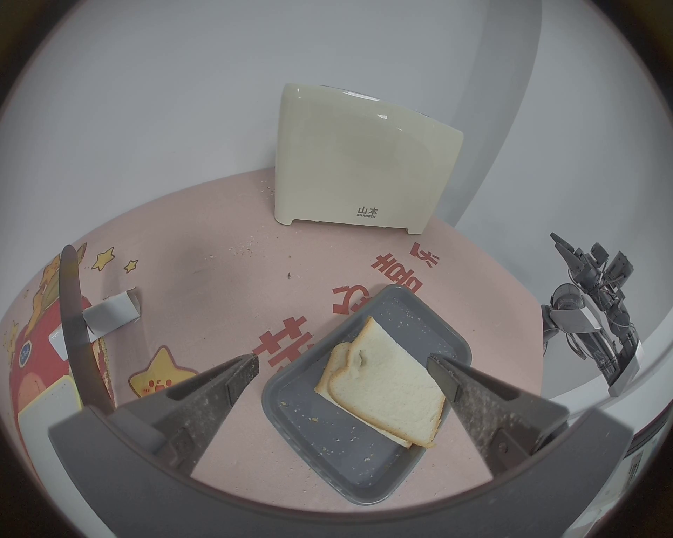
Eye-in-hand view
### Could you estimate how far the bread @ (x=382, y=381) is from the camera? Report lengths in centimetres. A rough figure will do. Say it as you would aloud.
fifteen centimetres

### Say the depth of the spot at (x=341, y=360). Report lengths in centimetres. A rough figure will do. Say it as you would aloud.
seventeen centimetres

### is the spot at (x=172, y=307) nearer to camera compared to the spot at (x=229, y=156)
yep

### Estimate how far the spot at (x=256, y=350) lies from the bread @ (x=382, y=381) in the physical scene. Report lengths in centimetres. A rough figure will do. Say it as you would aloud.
thirteen centimetres

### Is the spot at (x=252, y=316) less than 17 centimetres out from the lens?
nope

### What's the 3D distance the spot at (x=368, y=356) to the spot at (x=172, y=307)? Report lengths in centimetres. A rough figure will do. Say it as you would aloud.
twenty-six centimetres

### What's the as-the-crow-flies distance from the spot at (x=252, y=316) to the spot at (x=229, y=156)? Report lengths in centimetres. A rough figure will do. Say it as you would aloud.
thirty centimetres

